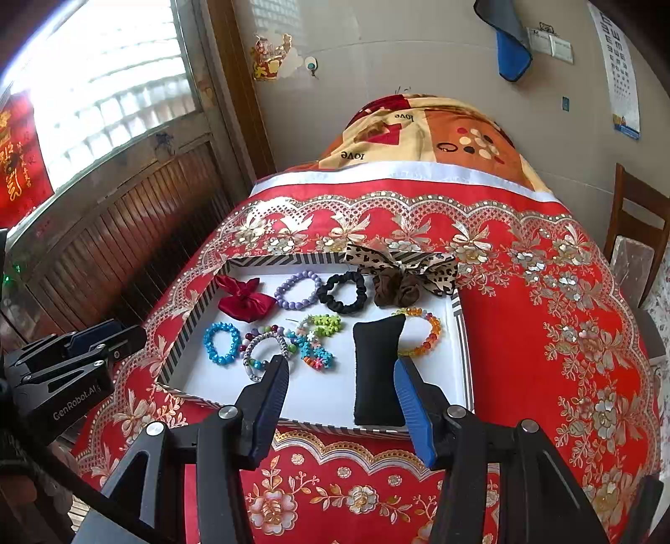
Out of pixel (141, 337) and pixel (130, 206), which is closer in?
pixel (141, 337)
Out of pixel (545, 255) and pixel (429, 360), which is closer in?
pixel (429, 360)
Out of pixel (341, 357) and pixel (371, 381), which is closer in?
pixel (371, 381)
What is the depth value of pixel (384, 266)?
roughly 30.9 cm
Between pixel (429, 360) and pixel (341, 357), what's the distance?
roughly 9.3 cm
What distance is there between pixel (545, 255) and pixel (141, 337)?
roughly 53.7 cm
